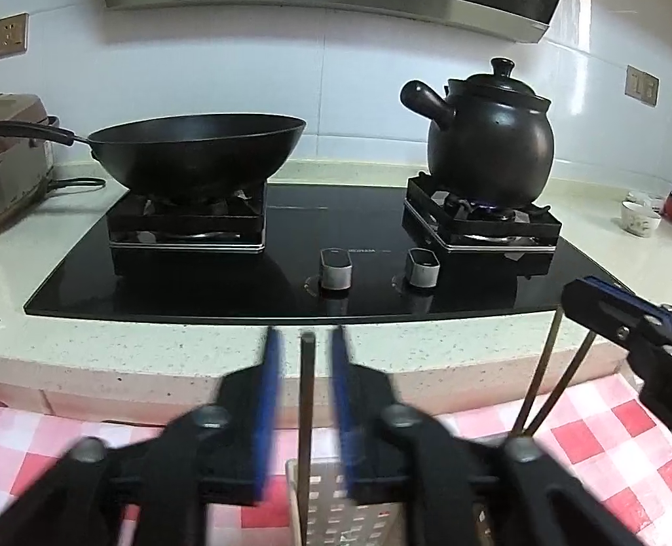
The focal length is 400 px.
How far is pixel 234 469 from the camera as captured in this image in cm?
7.3

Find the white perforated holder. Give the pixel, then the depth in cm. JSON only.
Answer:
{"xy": [354, 537], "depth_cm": 25.2}

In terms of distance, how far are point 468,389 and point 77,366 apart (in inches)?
14.42

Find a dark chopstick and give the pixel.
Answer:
(308,419)

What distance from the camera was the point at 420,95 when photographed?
50.4 centimetres

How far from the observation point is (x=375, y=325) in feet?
1.33

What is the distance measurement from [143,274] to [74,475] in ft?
1.36

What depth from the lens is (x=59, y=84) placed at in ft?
2.15

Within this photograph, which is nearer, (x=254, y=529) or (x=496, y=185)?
(x=254, y=529)

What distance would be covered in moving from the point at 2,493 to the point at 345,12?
0.94 m

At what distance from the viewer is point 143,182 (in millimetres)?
452

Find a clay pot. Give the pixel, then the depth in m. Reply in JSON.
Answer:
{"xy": [491, 144], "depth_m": 0.520}

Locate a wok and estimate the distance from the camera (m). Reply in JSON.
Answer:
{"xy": [196, 154], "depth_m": 0.412}

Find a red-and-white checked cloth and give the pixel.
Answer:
[629,438]

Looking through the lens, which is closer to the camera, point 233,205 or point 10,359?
point 10,359

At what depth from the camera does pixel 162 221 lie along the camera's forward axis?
0.49 meters

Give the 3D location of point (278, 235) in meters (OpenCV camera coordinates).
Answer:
(-0.081, -0.053, 0.565)

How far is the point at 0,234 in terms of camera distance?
491 mm

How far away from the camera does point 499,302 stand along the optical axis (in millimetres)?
452

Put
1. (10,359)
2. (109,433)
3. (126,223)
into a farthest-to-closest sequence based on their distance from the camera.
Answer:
(126,223)
(109,433)
(10,359)

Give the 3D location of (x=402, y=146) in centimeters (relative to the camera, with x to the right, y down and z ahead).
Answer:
(15.1, -28.0, 86.6)

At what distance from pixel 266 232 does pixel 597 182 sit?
1004 millimetres
